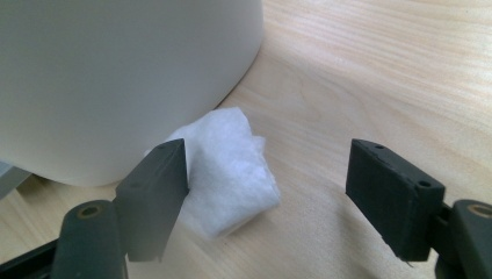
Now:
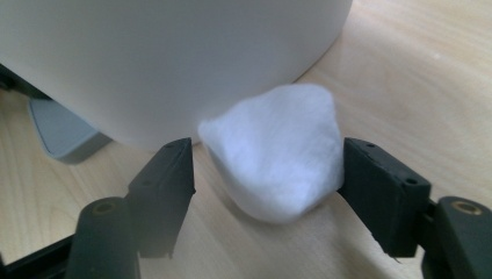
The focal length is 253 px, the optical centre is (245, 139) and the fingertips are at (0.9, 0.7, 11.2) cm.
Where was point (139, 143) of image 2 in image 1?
[86, 179]
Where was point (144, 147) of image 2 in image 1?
[92, 182]
